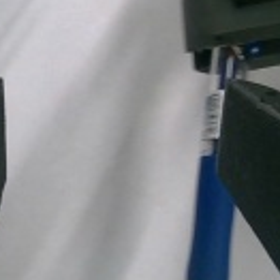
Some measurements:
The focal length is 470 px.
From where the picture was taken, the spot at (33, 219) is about 17.6 centimeters away.
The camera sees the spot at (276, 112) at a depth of 9.0 centimeters.
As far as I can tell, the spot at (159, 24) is 21.4 centimeters from the camera.
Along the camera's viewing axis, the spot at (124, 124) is 19.6 centimeters out.
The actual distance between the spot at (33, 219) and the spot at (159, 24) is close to 10.5 centimeters.
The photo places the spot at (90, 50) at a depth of 20.1 centimeters.
